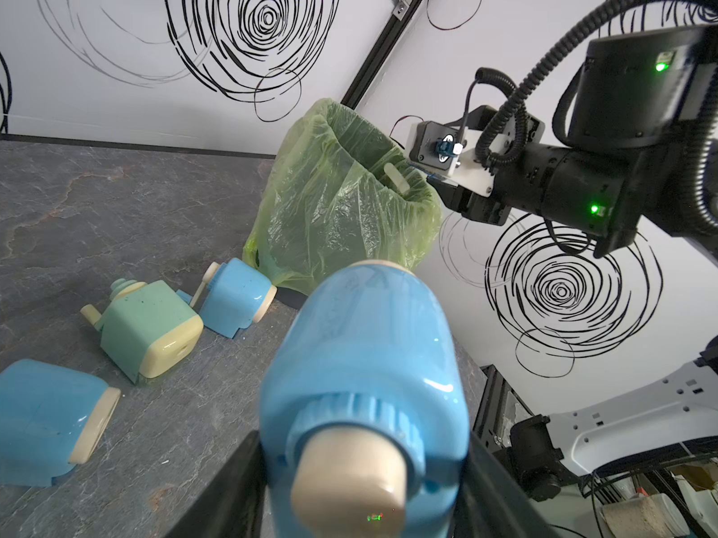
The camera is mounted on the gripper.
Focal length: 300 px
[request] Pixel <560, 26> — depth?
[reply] I'd say 22.7 in.
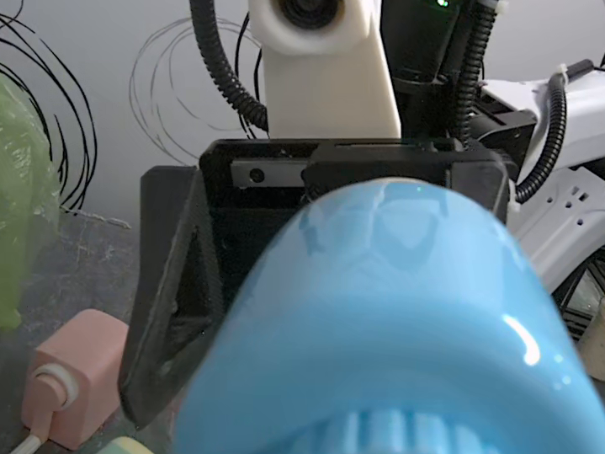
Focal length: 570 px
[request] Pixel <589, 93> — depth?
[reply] I'd say 15.2 in.
